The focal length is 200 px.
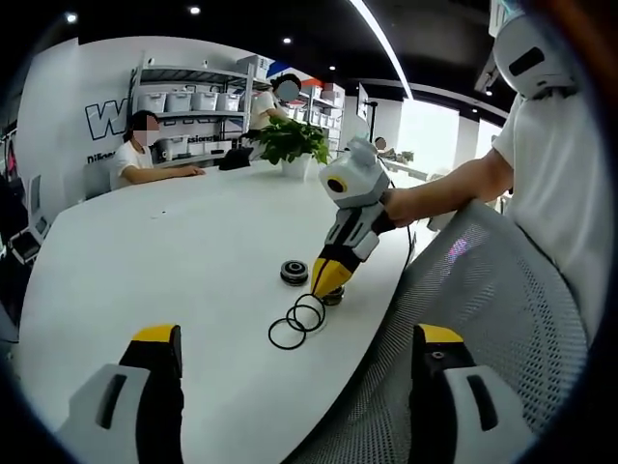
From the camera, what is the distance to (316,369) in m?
0.18

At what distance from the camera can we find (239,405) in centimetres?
13.4

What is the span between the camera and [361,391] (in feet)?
0.54

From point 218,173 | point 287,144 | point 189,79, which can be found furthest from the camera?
point 189,79

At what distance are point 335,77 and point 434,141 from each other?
9.961ft

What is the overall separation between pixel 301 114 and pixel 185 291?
379.3 centimetres

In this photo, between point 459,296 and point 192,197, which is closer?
point 459,296

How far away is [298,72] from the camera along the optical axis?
3.39 m

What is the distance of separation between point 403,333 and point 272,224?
36.0 centimetres

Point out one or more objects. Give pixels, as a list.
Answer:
- white back wall (58,107)

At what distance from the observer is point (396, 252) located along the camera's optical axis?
41.7 centimetres

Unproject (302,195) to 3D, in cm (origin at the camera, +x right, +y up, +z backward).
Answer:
(-0.8, 13.8, -71.2)

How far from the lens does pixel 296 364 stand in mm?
185

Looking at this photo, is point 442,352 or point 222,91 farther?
point 222,91

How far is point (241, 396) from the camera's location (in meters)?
0.14

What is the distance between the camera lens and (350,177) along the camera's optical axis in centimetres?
23.0

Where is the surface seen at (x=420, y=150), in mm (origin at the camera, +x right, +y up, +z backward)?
(3091, 2266, -4512)

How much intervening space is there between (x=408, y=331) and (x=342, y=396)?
12.0 centimetres
